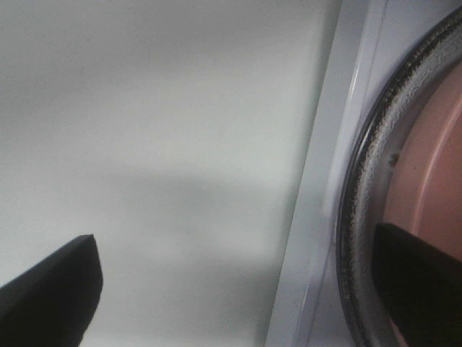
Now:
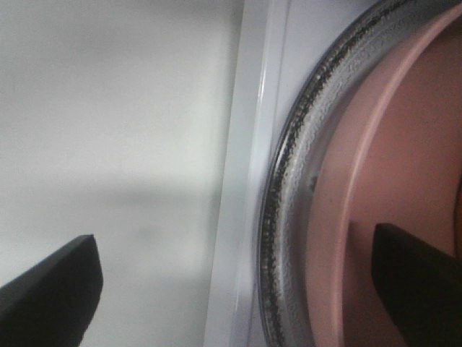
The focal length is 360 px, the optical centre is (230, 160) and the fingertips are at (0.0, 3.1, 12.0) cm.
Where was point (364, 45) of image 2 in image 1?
[454, 38]
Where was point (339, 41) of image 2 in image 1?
[432, 33]
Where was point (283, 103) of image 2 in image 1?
[373, 86]
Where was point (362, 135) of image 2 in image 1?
[448, 114]
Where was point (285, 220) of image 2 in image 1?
[365, 194]
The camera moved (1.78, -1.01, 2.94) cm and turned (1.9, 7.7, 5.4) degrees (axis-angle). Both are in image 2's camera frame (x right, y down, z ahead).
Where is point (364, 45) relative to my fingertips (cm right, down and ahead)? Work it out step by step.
Same point in image 1: (454, 38)
Lens distortion: small
Without the rotation = (454, 38) rotated by (-1.9, -7.7, -5.4) degrees = (379, 42)
Disparity in x = 379 − 364 = 15 px
Pixels from centre = 379 − 230 = 149 px
Depth = (focal length × move right − pixels from centre × move ahead) / disparity = (360 × 1.78 − 149 × 2.94) / 15 = (640.8 − 438.06) / 15 = 202.74 / 15 = 13.5 cm
Right of the camera = (x − centre x) × depth / focal length = (364 − 230) × 13.5 / 360 = 5.0 cm
Down from the camera = (y − centre y) × depth / focal length = (45 − 160) × 13.5 / 360 = -4.3 cm
From the fingertips = (right, down, depth) − fingertips = (5.0, -4.3, 13.5) − (0.0, 3.1, 12.0) = (5.0, -7.4, 1.5) cm
Is that point where the fingertips would close? no
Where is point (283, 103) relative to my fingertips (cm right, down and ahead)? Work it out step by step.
Same point in image 1: (373, 86)
Lens distortion: small
Without the rotation = (373, 86) rotated by (-1.9, -7.7, -5.4) degrees = (312, 91)
Disparity in x = 312 − 283 = 29 px
Pixels from centre = 312 − 230 = 82 px
Depth = (focal length × move right − pixels from centre × move ahead) / disparity = (360 × 1.78 − 82 × 2.94) / 29 = (640.8 − 241.08) / 29 = 399.72 / 29 = 13.8 cm
Right of the camera = (x − centre x) × depth / focal length = (283 − 230) × 13.8 / 360 = 2.0 cm
Down from the camera = (y − centre y) × depth / focal length = (103 − 160) × 13.8 / 360 = -2.2 cm
From the fingertips = (right, down, depth) − fingertips = (2.0, -2.2, 13.8) − (0.0, 3.1, 12.0) = (2.0, -5.3, 1.8) cm
Is that point where the fingertips would close? no
